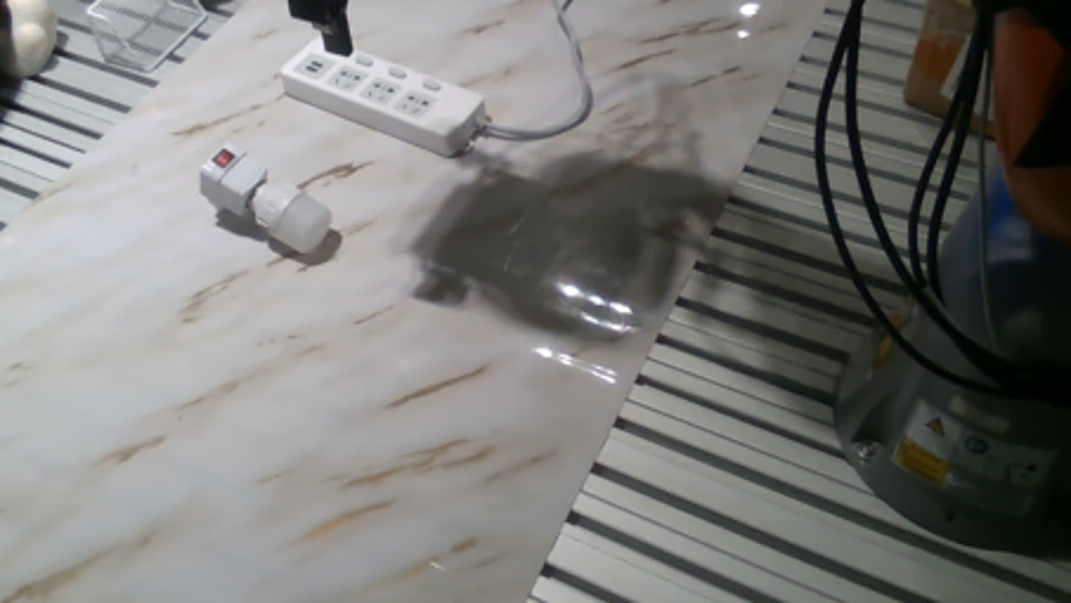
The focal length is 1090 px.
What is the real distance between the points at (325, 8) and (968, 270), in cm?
46.2
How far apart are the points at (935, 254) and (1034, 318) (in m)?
0.07
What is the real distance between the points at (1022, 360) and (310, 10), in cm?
51.9
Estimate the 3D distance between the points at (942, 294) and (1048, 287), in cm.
6.2
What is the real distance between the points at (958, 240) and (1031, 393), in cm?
10.4
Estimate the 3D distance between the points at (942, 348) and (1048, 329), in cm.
6.6
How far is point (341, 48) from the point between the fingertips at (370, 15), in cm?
5.1
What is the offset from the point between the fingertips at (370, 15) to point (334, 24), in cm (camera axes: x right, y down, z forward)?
-1.9, 1.8, -5.5
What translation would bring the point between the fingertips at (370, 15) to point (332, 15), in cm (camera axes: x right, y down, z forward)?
-1.9, 1.4, -6.6
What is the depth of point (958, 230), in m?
0.70
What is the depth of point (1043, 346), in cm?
65.9
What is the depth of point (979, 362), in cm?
68.2
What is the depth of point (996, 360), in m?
0.67
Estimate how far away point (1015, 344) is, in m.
0.67
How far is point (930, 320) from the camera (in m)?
0.71
